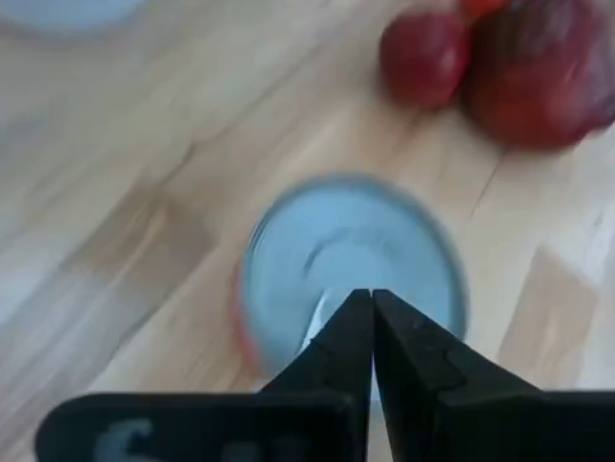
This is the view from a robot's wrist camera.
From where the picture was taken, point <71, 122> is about 6.7 in away.
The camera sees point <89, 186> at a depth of 6.4 in.
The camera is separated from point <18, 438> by 5.1 in.
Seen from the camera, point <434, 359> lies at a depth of 2.6 in.
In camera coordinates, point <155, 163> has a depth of 6.9 in.
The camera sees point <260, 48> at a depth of 8.5 in.
